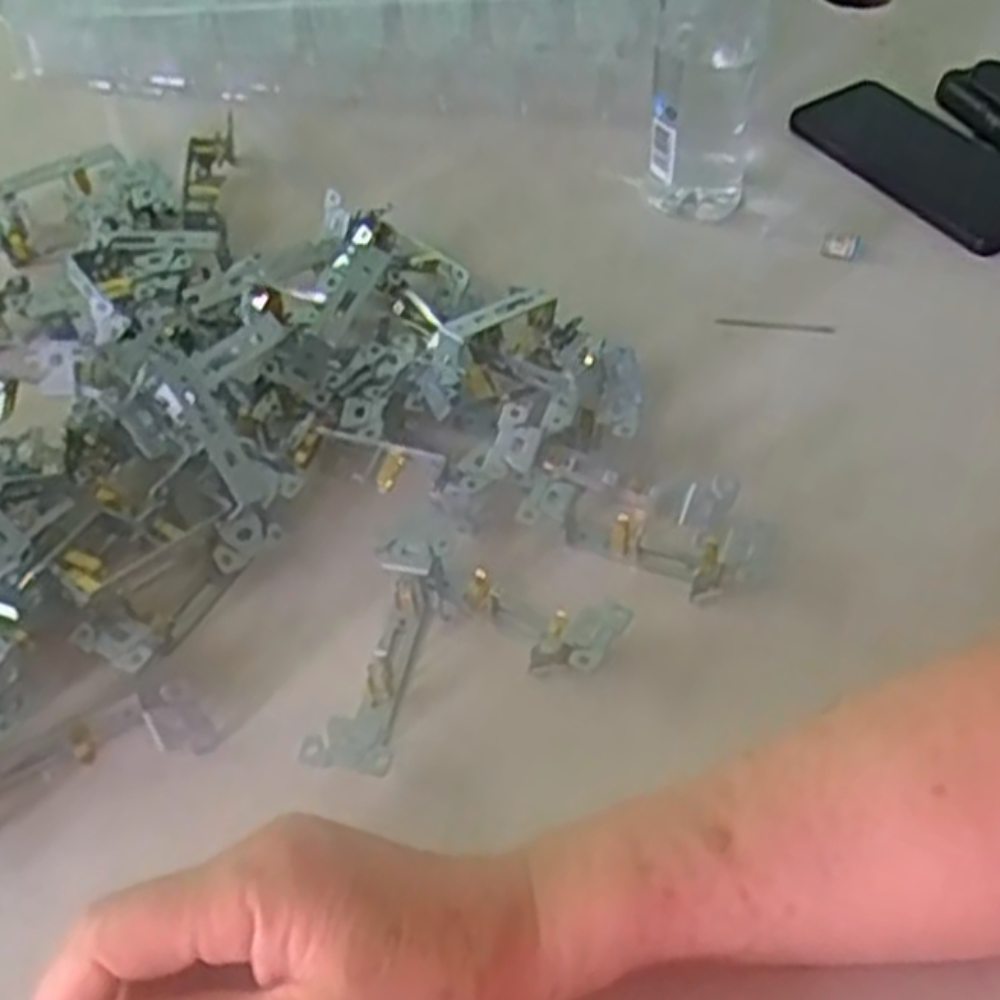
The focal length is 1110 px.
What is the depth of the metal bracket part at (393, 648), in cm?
42.5
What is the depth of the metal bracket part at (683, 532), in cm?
47.5
